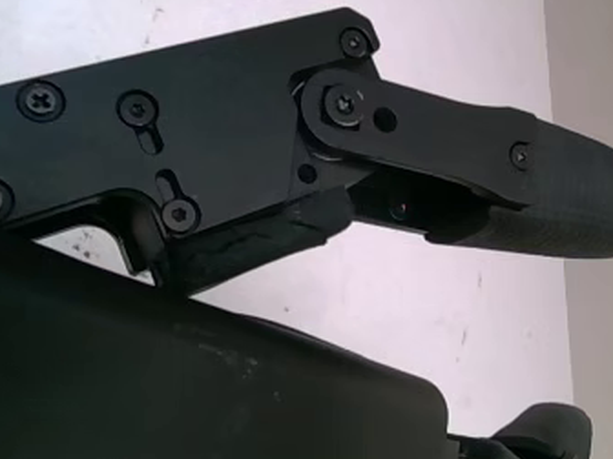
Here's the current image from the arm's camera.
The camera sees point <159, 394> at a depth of 0.064 m.
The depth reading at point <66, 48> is 0.258 m.
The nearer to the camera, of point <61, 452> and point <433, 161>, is point <61, 452>.
